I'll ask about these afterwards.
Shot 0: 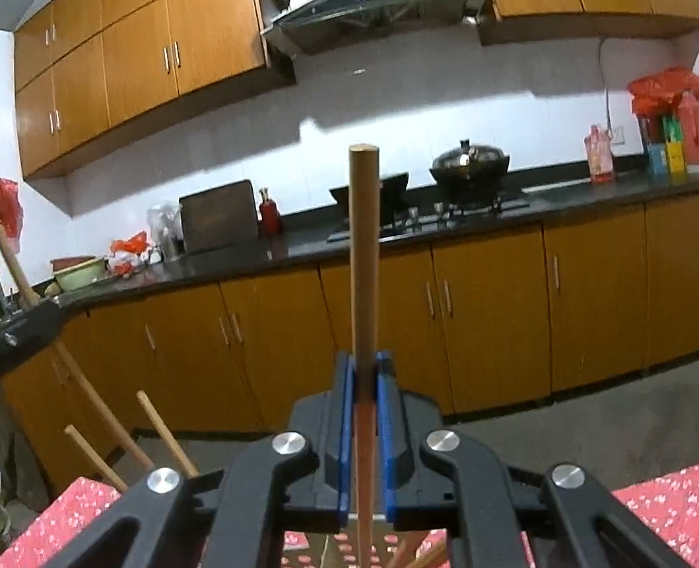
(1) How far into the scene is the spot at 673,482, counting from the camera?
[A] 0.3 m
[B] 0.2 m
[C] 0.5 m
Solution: [A] 0.3 m
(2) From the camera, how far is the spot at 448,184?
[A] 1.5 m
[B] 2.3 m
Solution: [A] 1.5 m
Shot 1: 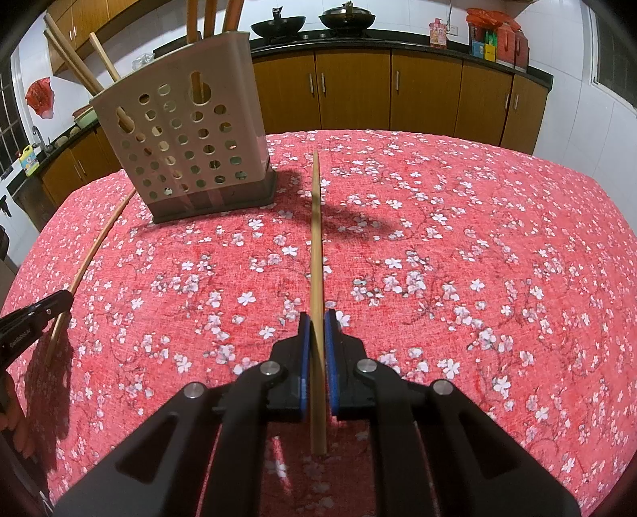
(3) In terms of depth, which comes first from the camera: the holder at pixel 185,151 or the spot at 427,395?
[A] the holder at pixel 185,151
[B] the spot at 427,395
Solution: [B] the spot at 427,395
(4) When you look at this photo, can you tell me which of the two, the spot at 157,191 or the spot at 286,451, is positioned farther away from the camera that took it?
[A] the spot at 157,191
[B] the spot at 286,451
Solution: [A] the spot at 157,191
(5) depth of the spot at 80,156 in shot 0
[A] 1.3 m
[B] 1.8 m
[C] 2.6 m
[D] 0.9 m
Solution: [B] 1.8 m
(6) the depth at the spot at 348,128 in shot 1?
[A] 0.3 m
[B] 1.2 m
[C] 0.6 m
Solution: [B] 1.2 m
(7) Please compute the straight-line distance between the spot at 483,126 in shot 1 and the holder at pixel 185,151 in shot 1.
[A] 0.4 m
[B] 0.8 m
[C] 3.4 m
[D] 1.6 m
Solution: [D] 1.6 m
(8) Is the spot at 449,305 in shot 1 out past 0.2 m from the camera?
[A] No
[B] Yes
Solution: [A] No
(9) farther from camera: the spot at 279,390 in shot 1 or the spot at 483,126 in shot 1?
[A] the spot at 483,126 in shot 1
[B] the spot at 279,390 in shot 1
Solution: [A] the spot at 483,126 in shot 1
